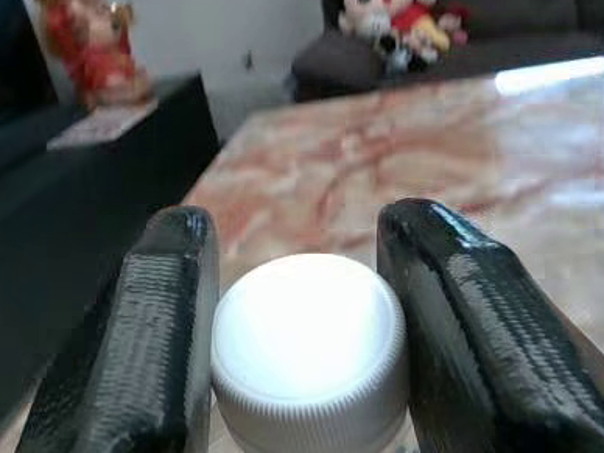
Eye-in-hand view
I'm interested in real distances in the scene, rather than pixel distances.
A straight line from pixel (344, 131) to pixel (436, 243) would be 22in long.
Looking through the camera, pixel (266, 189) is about 21in away.
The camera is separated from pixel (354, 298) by 3in.
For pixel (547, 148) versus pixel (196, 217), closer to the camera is pixel (196, 217).
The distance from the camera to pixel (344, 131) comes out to 25in.
